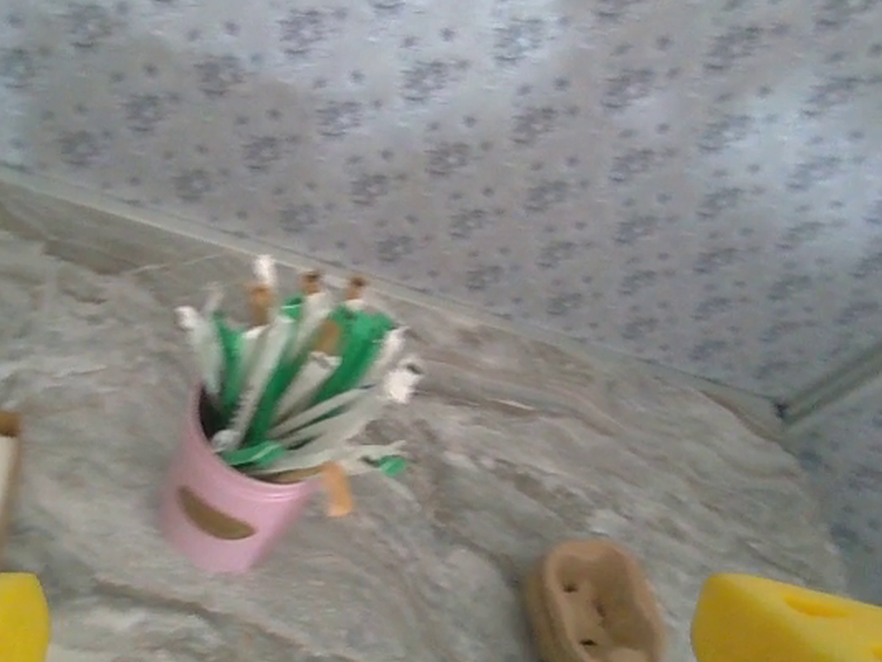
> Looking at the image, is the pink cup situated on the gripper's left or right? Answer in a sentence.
To reach the pink cup, the hand has to go left.
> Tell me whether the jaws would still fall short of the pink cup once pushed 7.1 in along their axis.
Yes.
